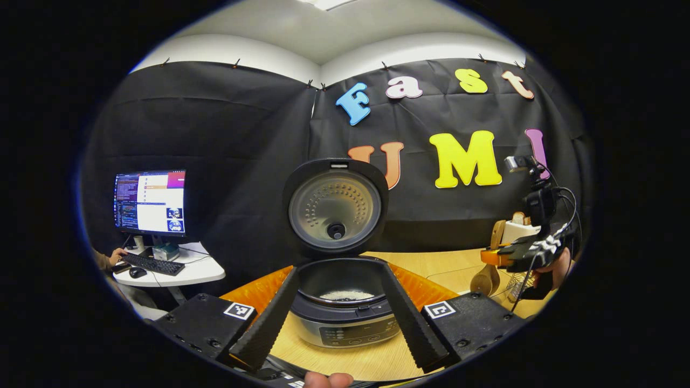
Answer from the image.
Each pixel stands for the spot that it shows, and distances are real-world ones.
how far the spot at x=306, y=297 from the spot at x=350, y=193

226 millimetres.

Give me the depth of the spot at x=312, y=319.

158 millimetres.

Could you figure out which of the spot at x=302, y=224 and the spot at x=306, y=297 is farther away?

The spot at x=302, y=224.

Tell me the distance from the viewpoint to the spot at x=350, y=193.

332 millimetres.

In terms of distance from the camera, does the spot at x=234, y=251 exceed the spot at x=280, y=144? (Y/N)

N.

